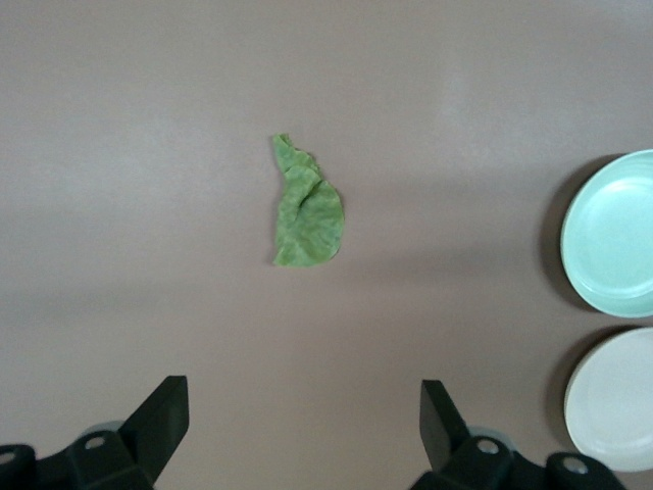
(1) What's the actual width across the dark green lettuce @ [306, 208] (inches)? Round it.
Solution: The dark green lettuce @ [306, 208]: about 3 in.
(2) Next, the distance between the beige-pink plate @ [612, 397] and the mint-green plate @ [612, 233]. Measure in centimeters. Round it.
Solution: Straight line: 22 cm.
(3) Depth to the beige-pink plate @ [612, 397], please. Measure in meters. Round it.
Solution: 0.51 m from the camera.
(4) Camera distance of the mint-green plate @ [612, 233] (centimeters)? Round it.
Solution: 47 cm or so.
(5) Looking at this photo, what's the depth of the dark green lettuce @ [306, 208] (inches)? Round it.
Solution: The camera is 17 in from the dark green lettuce @ [306, 208].
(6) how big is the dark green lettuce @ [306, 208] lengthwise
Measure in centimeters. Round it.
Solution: Approximately 13 cm.
